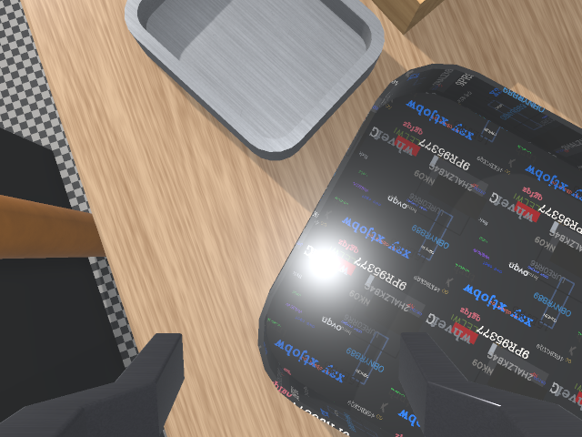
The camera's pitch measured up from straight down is 5°.
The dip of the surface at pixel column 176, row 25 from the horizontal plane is 0°.
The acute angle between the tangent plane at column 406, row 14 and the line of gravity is 0°.
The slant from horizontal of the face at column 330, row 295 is 0°.
